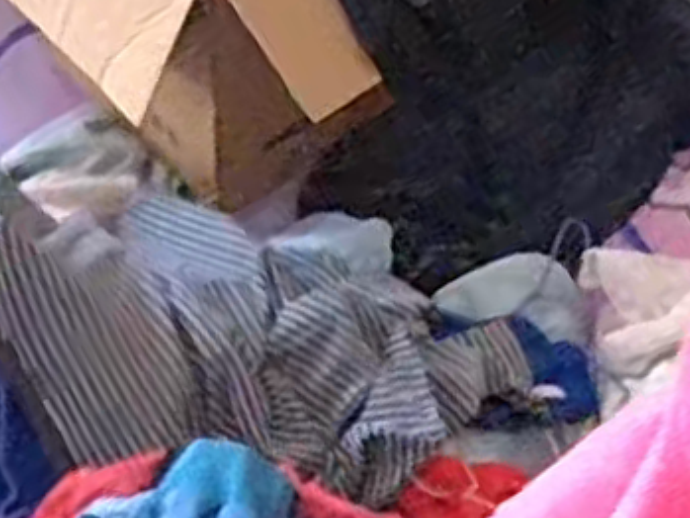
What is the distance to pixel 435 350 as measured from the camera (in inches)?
42.78

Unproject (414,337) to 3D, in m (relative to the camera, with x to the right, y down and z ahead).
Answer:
(0.059, 0.067, 1.087)

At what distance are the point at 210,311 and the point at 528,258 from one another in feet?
1.206

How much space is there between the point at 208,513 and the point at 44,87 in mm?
691

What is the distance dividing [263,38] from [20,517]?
17.39 inches

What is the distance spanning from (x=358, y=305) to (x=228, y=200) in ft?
0.830

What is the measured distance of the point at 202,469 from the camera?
881 millimetres

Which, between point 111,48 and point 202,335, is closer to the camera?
point 202,335

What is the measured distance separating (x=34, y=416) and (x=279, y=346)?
20.9cm

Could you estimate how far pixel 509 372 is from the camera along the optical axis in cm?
112.7

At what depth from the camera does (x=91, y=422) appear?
985 millimetres

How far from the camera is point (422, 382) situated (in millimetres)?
1052

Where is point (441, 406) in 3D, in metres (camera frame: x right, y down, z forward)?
(0.080, 0.122, 1.047)

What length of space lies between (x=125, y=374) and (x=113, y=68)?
0.304 meters

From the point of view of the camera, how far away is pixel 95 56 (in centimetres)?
115.4

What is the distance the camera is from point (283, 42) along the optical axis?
108.8 cm

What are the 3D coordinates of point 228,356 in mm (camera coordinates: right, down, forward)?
(-93, 78, 1007)

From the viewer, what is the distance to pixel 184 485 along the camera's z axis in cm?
87.8

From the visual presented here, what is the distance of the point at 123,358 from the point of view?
0.990m

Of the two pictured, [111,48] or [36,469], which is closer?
[36,469]
